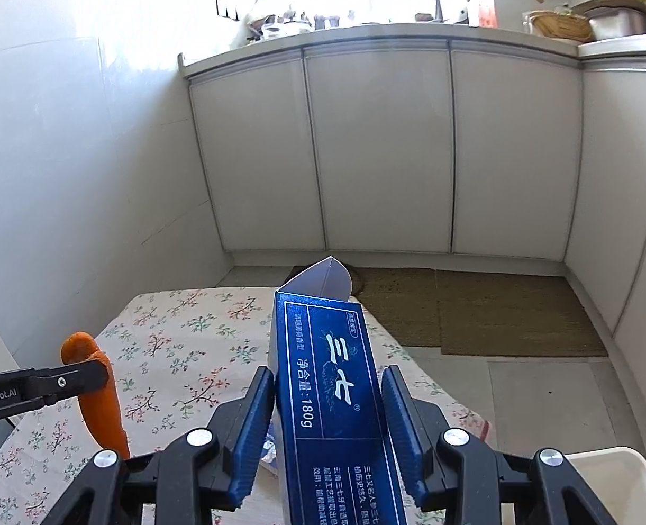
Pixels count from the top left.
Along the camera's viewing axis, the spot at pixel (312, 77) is 32.0 in out.
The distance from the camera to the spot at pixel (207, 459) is 2.7 in.
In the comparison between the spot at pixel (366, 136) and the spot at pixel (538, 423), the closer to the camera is the spot at pixel (538, 423).
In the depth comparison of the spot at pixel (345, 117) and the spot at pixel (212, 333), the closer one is the spot at pixel (212, 333).
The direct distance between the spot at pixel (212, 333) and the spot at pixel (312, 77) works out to 28.8 in.
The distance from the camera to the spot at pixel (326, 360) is 4.7 in.
